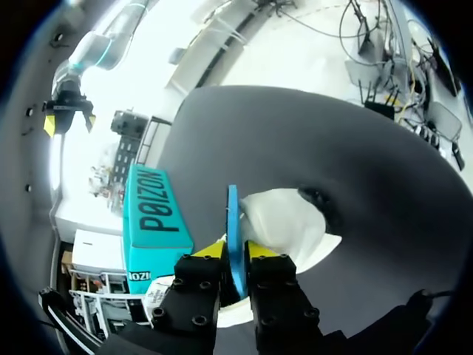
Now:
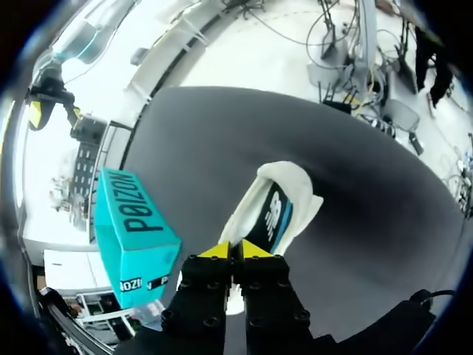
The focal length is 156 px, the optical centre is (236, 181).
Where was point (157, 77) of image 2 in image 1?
[197, 75]
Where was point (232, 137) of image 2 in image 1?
[250, 142]
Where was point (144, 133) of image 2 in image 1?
[177, 133]
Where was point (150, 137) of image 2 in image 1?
[180, 137]
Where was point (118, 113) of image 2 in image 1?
[159, 109]
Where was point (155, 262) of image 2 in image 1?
[165, 260]
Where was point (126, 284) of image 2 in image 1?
[134, 275]
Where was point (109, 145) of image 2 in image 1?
[151, 139]
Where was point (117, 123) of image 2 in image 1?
[158, 118]
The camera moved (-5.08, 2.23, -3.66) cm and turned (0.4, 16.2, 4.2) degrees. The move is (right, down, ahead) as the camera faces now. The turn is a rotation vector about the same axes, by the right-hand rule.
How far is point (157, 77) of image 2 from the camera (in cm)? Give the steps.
Same point in image 1: (197, 75)
Lens distortion: too large to triangulate
Depth ≈ 214.2 cm
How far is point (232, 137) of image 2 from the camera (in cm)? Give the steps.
Same point in image 1: (250, 142)
Lens distortion: small
With the camera's turn undone = (250, 142) rotated by (-0.4, -16.2, -4.2) degrees = (203, 143)
Parallax in x = 203 - 232 = -29 px
Pixels from centre = 203 - 236 = -33 px
Depth = (focal length * move right - pixels from centre * move ahead) / parallax = (156 * (-5.08) - (-33) * (-3.66)) / (-29) = (-792.48 - 120.78) / (-29) = -913.26 / (-29) = 31.5 cm
